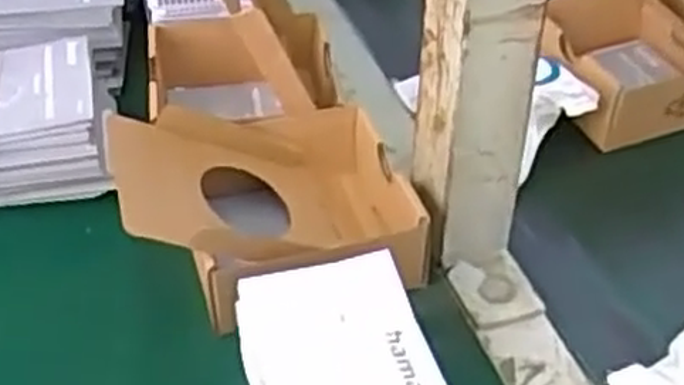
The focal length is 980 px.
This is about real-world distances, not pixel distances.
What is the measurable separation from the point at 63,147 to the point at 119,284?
8.1 cm

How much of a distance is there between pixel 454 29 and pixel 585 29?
0.261 metres

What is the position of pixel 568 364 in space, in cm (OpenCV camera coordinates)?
(10.7, 8.1, 49.3)

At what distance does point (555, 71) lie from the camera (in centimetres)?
60.0

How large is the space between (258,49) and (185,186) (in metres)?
0.084

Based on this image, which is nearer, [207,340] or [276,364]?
[276,364]

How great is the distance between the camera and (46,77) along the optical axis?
55.4cm

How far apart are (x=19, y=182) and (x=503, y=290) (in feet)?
0.865

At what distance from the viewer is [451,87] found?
0.455 meters

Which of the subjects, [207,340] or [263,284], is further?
[207,340]

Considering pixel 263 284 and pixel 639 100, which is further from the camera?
pixel 639 100

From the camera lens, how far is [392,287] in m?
0.438

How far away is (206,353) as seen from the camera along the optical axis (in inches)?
19.67

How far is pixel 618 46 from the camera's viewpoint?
684 millimetres

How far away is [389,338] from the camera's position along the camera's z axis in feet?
1.406

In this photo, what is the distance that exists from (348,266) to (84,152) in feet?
0.571

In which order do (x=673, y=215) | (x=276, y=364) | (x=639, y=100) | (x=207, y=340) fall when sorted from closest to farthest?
(x=276, y=364)
(x=207, y=340)
(x=639, y=100)
(x=673, y=215)

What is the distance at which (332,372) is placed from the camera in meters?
0.423

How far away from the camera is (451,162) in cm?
48.5

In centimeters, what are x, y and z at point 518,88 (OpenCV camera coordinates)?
(8.2, -4.9, 46.7)

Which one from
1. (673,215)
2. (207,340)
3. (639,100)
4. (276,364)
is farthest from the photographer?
(673,215)

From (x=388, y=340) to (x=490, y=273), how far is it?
11.8 cm

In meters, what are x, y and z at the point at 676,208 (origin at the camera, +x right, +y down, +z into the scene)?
(0.213, 0.008, 0.660)
